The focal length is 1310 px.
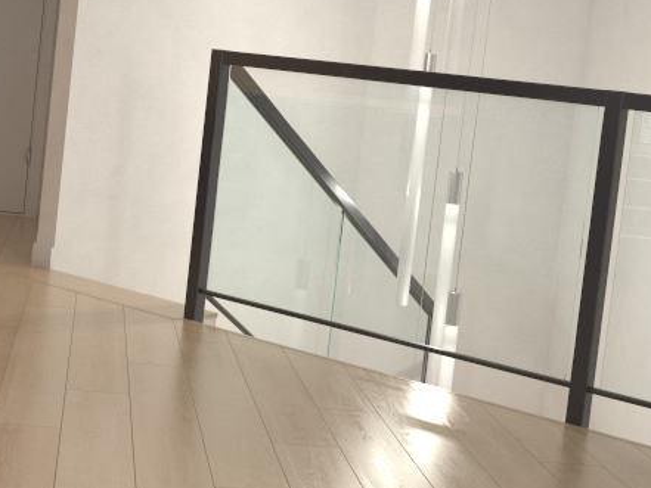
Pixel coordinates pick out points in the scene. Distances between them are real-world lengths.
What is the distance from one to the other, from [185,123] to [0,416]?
290cm

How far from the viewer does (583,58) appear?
7.45 m

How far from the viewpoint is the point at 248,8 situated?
6307mm

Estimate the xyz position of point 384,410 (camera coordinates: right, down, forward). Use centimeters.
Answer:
(17, 48, 389)

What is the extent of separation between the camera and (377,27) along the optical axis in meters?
7.23

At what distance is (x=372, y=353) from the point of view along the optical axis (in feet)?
19.5

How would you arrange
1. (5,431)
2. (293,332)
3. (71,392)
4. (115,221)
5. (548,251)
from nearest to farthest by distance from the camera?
(5,431), (71,392), (548,251), (293,332), (115,221)

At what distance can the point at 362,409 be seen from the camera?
387 centimetres

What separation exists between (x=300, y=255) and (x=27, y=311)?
998 millimetres

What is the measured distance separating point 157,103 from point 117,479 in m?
3.14

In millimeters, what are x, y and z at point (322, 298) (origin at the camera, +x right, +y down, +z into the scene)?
(-12, 185, 4527)

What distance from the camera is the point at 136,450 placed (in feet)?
10.6

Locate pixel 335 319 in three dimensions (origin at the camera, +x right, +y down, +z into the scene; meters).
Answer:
(0.03, 0.25, 4.50)

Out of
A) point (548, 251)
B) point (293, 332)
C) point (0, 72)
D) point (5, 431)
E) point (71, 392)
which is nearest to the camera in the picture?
point (5, 431)

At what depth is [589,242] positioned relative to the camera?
393 centimetres

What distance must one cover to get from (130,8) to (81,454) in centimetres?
295

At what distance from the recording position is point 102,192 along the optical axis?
5.71 m

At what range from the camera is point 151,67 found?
19.1 feet

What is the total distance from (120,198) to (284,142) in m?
1.45

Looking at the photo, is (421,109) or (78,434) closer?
(78,434)

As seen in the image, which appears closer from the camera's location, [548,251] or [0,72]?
[548,251]

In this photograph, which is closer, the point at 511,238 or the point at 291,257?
the point at 511,238

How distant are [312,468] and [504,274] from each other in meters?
1.14
